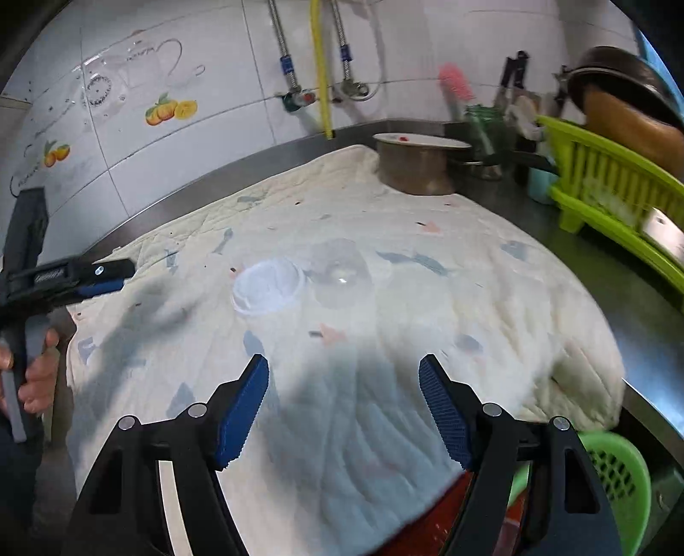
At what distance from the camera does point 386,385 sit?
0.617 feet

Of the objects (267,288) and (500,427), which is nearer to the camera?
(500,427)

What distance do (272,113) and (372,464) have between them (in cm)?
56.9

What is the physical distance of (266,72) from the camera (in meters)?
0.37

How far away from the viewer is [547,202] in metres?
0.37

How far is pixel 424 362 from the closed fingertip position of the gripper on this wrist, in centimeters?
4.1

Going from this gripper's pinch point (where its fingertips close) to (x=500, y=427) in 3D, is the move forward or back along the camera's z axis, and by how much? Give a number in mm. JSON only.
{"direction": "back", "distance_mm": 67}

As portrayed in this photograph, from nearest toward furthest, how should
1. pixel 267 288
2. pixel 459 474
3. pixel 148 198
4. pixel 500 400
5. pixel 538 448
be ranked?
pixel 538 448 < pixel 459 474 < pixel 500 400 < pixel 267 288 < pixel 148 198

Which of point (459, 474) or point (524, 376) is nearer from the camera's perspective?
point (459, 474)

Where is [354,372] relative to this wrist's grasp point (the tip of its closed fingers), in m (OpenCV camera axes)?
(0.009, 0.029, 0.073)

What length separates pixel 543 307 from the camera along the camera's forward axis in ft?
0.66

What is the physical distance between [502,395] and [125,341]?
0.44m

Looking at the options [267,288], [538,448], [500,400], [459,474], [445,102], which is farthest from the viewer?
[445,102]

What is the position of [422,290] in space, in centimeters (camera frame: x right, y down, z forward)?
(8.2, -0.1, 25.6)

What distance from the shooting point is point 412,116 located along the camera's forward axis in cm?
52.4

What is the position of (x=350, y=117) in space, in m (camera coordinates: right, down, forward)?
(0.023, -0.410, 0.524)

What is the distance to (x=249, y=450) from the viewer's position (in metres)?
0.16

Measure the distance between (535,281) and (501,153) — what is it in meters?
0.24

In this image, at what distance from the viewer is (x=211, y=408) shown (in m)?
0.07

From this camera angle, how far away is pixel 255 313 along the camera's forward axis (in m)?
0.27

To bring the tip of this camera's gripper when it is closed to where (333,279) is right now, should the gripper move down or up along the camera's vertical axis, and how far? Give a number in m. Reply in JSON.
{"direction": "up", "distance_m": 0.050}

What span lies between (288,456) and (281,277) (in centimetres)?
18.4

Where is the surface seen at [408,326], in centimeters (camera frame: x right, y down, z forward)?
(6.0, 3.2, 22.5)

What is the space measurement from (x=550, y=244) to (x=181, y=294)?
0.54m

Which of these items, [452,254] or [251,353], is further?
[452,254]

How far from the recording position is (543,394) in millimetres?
165

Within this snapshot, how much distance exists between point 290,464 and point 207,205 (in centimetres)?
44.5
